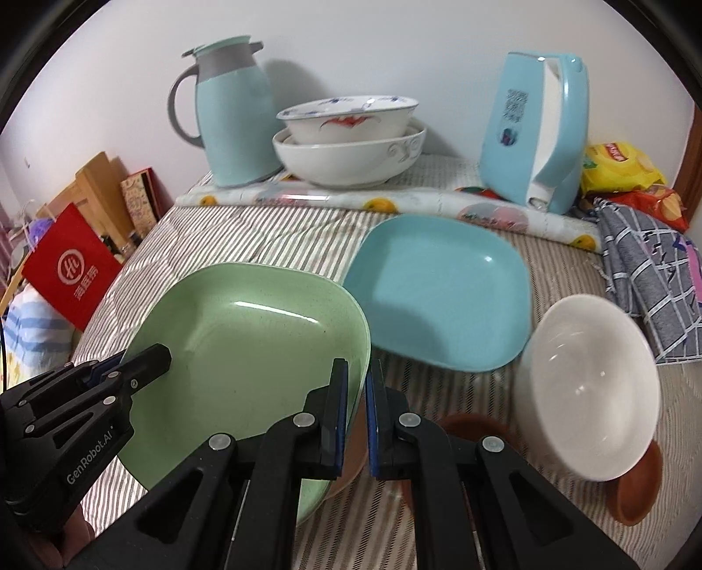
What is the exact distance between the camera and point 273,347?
15.3 centimetres

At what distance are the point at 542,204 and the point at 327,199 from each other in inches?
9.93

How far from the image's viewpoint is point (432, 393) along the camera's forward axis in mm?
172

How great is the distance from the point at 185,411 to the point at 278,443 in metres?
0.109

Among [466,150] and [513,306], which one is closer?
[513,306]

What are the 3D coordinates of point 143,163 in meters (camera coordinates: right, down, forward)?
(-0.594, -0.375, 0.503)

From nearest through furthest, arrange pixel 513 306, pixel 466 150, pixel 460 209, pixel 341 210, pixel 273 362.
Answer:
pixel 273 362 → pixel 513 306 → pixel 460 209 → pixel 341 210 → pixel 466 150

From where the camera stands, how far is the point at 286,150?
25.7 cm

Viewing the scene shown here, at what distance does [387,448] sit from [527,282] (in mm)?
179

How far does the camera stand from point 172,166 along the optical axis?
50.9cm

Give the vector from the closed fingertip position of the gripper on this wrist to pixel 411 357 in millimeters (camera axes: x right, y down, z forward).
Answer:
(34, 1, 36)

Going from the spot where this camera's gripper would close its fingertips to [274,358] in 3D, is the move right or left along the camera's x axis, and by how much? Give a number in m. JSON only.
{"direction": "left", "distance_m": 0.049}

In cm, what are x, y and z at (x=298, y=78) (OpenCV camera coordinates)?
(-9.6, -36.2, 32.7)

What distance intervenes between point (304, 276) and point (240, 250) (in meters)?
0.164

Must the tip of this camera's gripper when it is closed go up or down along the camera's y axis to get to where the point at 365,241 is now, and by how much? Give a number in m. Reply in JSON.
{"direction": "up", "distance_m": 0.084}

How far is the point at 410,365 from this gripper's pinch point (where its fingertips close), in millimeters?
69

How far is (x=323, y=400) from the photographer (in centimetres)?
9.1

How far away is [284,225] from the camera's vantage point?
11.65 inches

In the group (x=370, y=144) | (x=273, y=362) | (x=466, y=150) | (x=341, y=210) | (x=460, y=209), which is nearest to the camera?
(x=273, y=362)

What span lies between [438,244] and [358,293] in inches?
3.66

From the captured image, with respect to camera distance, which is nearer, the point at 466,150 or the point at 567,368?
the point at 567,368

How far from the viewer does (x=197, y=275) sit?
160 mm

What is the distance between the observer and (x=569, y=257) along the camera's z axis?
234mm

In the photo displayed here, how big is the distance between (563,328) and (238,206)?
1.279 feet

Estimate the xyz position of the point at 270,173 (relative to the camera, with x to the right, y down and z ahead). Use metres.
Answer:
(-0.133, -0.192, 0.369)

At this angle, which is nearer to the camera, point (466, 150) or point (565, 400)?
point (565, 400)

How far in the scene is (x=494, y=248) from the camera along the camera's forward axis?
0.218 m
